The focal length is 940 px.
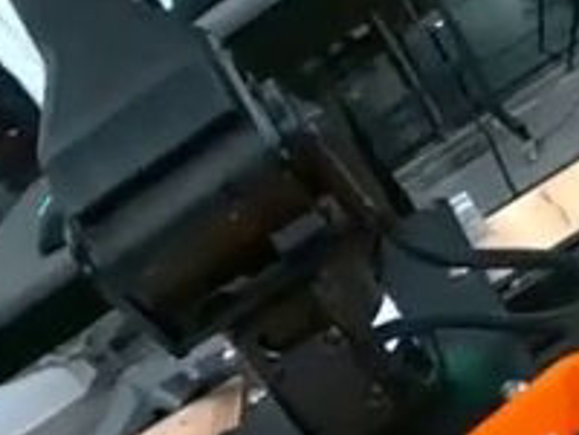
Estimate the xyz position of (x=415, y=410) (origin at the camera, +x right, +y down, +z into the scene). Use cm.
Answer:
(4.4, 6.7, 32.0)

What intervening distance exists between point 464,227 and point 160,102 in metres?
0.21

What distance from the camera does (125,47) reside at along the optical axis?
304 millimetres

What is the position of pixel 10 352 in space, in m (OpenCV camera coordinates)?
(-0.229, 0.112, 0.780)

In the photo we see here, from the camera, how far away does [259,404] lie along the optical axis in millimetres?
383

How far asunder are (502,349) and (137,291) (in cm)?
12.5

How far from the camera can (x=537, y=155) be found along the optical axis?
110.28 inches

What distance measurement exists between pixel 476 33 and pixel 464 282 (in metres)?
3.14

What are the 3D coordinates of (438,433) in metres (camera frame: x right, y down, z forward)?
(0.050, 0.072, 0.307)

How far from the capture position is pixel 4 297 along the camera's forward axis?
78.2 cm

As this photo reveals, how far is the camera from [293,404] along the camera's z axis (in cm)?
31.7

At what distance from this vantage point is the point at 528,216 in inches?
18.13

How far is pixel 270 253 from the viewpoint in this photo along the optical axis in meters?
0.29

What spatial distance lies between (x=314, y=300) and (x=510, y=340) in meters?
0.07

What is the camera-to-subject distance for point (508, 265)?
36.0cm

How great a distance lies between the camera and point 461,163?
123.80 inches
